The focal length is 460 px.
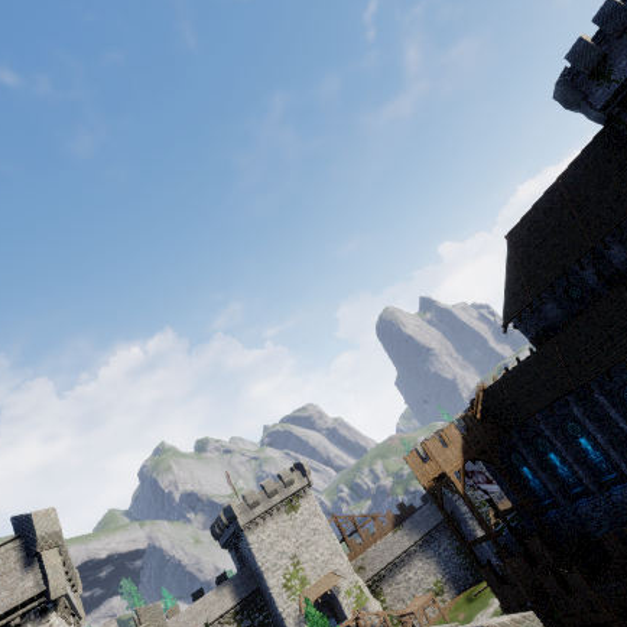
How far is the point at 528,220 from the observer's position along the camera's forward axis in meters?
33.8

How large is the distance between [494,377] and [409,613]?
3425 centimetres

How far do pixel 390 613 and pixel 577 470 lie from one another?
3559cm

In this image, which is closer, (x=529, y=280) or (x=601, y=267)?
(x=601, y=267)

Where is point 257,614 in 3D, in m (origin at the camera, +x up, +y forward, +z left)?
(-33.26, 56.53, 5.97)

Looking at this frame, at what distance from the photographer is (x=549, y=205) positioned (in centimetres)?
3170

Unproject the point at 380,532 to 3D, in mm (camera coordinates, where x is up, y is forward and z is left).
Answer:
(-28068, 63732, -9061)

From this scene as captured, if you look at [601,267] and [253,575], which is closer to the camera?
[601,267]

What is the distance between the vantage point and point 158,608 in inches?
1164

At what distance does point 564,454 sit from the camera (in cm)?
3093

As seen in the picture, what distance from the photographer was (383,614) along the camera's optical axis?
55.7 meters

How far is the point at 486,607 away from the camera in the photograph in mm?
52599

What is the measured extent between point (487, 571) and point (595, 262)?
67.8 feet

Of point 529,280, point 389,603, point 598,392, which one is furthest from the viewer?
point 389,603

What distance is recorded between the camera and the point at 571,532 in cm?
3224

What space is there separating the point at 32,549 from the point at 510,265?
1338 inches

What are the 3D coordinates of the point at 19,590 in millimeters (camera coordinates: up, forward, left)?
(-12159, 23026, 13071)

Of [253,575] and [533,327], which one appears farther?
[253,575]

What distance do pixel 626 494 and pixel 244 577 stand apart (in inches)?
1733

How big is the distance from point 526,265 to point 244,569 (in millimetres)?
47474

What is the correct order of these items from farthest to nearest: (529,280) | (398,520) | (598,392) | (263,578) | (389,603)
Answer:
(398,520)
(389,603)
(263,578)
(529,280)
(598,392)

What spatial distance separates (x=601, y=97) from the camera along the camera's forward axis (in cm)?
2428

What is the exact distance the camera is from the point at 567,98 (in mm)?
25533
